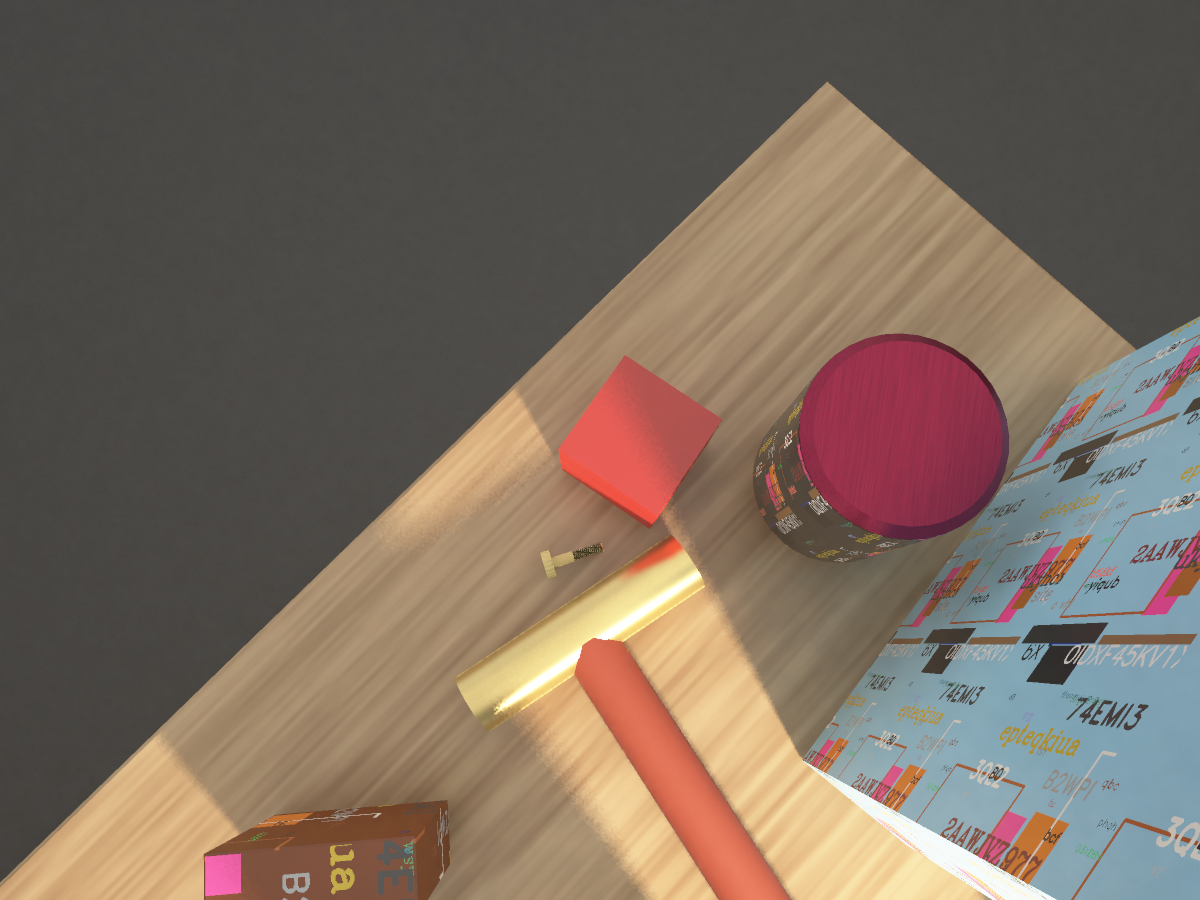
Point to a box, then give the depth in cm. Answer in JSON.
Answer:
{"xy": [335, 855], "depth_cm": 34.6}

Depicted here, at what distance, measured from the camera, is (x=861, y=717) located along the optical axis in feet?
1.31

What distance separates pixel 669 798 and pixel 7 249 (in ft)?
4.70

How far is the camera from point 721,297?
473mm

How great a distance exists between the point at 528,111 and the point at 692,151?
0.25m

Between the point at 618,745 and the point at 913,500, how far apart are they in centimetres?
17.4

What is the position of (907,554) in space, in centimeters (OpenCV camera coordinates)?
(13.8, 4.7, 45.1)

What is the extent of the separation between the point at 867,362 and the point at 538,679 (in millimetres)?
184

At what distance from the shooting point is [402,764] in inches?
16.98

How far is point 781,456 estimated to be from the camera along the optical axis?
1.263ft

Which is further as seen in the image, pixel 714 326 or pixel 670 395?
pixel 714 326

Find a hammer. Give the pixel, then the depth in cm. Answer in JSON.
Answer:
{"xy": [629, 707], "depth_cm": 41.2}

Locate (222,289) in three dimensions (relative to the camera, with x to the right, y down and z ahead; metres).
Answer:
(-0.543, -0.231, 1.442)

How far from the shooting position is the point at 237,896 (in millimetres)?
343

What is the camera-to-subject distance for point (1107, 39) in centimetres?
153.2

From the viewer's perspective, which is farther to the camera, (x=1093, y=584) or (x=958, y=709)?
(x=958, y=709)

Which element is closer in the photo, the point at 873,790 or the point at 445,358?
the point at 873,790

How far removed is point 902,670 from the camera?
39.4cm

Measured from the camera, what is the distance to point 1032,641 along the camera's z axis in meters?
0.30
